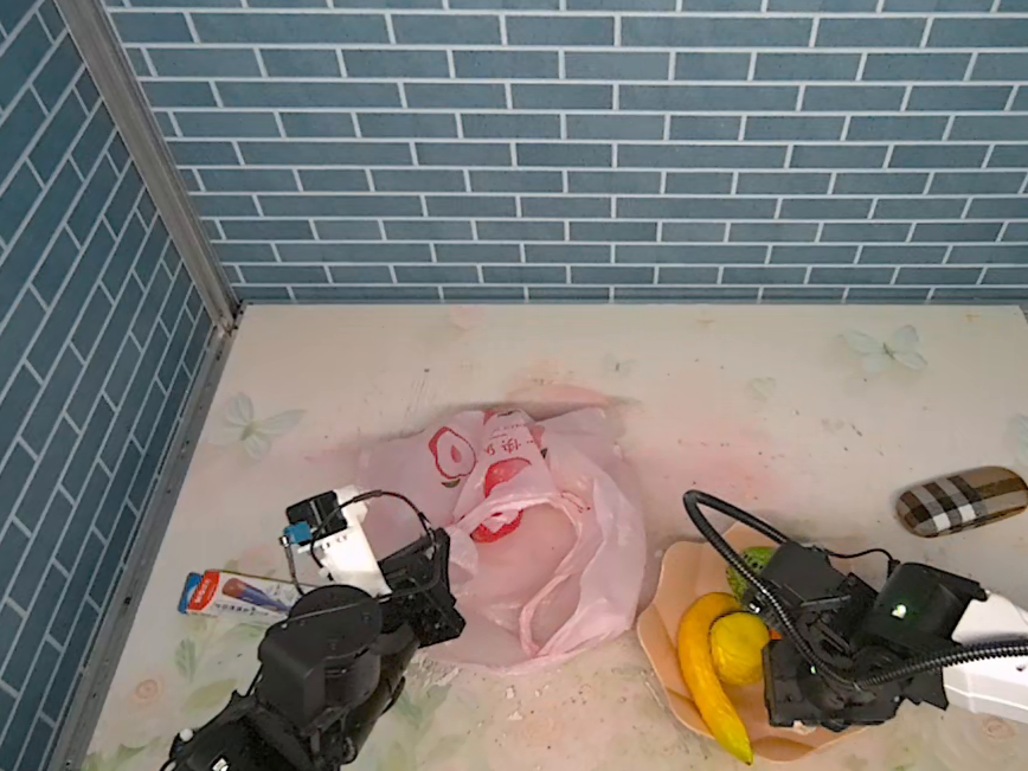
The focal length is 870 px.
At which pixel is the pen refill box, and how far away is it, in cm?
(199, 590), 94.1 cm
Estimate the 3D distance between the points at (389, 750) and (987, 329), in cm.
94.3
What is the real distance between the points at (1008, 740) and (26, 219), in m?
1.09
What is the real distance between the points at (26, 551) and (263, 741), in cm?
45.2
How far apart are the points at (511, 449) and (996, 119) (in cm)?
69.8
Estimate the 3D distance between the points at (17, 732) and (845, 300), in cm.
111.1
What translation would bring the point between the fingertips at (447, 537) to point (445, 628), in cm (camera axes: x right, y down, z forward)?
1.6, 5.2, -9.4
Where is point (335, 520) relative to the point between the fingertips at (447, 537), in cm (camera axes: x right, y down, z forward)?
-6.3, -3.1, -10.5
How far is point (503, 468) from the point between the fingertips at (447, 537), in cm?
15.9
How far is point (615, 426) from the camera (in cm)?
110.4
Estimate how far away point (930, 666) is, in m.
0.54
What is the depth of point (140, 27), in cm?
94.7
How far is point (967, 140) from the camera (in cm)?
106.8
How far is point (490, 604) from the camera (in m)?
0.94
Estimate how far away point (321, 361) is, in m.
1.18
